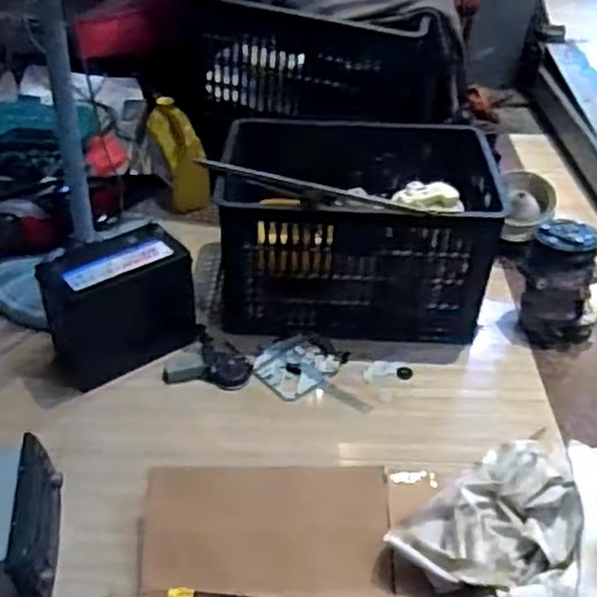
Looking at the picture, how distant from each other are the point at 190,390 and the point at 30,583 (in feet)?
1.402

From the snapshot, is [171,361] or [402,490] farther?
[171,361]

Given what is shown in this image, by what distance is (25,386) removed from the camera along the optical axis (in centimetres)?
122.6

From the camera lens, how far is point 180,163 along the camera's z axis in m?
1.726

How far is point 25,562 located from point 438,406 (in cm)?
70.7

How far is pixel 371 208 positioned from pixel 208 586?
0.650m

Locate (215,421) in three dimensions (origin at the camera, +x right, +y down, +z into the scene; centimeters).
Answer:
(-13.8, 20.5, 120.8)

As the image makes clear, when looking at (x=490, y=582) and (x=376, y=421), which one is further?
(x=376, y=421)

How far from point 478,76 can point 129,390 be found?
1585 mm

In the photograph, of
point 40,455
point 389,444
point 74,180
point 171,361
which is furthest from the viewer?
point 74,180

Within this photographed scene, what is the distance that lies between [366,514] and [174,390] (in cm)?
41.7

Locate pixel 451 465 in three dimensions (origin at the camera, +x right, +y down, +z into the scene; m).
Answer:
(0.244, 0.267, 1.161)

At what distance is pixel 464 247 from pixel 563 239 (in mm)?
211

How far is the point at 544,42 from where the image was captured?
2231mm

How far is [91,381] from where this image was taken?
124.9 cm

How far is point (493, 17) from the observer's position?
217.0cm

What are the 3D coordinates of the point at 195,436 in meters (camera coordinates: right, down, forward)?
(-0.167, 0.225, 1.175)

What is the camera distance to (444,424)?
1.234 meters

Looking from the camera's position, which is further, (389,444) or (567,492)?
(389,444)

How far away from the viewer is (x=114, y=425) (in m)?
1.179

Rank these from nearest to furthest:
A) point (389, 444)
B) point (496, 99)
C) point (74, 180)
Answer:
point (389, 444)
point (74, 180)
point (496, 99)

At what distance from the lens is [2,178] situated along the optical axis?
5.303ft

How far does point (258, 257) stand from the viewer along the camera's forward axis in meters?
1.297
